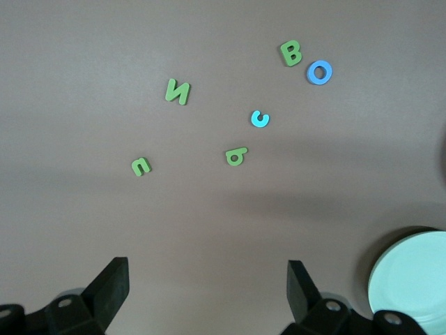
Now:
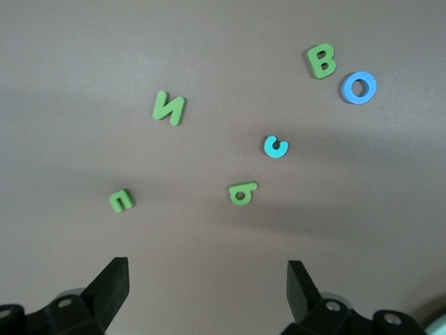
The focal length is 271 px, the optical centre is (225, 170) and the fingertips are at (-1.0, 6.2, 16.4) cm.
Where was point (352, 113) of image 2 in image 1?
[315, 92]
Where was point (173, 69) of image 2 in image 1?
[180, 62]
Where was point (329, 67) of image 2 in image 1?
[296, 57]
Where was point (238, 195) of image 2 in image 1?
[233, 158]
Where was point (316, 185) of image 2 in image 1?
[292, 148]
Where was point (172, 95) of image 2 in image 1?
[179, 82]
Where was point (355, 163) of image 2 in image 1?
[320, 130]
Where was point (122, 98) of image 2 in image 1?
[140, 85]
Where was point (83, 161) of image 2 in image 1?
[110, 136]
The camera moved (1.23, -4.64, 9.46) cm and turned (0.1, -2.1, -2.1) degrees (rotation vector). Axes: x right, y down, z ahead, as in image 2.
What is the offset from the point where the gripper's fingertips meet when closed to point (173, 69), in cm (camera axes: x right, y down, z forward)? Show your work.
Same point in image 1: (180, 62)
Lens distortion: small
Corrected for the turn = (180, 62) rotated by (-0.1, 2.1, 2.1) degrees = (194, 62)
Disparity in x = 194 - 173 = 21 px
Pixels from centre = 194 - 225 = -31 px
Depth = (focal length * move right - pixels from centre * move ahead) / disparity = (271 * 1.23 - (-31) * 9.46) / 21 = (333.33 - (-293.26)) / 21 = 626.59 / 21 = 29.8 cm
Right of the camera = (x - centre x) * depth / focal length = (173 - 225) * 29.8 / 271 = -5.7 cm
Down from the camera = (y - centre y) * depth / focal length = (69 - 170) * 29.8 / 271 = -11.1 cm
From the fingertips = (right, down, depth) - fingertips = (-5.7, -11.1, 29.8) - (-1.0, 6.2, 16.4) = (-4.7, -17.3, 13.4) cm
Would closing now pinch that exact spot? no
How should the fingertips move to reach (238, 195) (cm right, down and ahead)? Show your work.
Same point in image 1: (233, 158)
Lens distortion: small
Corrected for the turn = (233, 158) rotated by (-0.1, 2.1, 2.1) degrees = (243, 159)
Disparity in y = 159 - 195 = -36 px
Pixels from centre = 159 - 170 = -11 px
Depth = (focal length * move down - pixels from centre * move ahead) / disparity = (271 * (-4.64) - (-11) * 9.46) / (-36) = (-1257.44 - (-104.06)) / (-36) = -1153.38 / (-36) = 32.0 cm
Right of the camera = (x - centre x) * depth / focal length = (238 - 225) * 32.0 / 271 = 1.5 cm
Down from the camera = (y - centre y) * depth / focal length = (195 - 170) * 32.0 / 271 = 3.0 cm
From the fingertips = (right, down, depth) - fingertips = (1.5, 3.0, 32.0) - (-1.0, 6.2, 16.4) = (2.5, -3.2, 15.6) cm
Would closing now pinch that exact spot? no
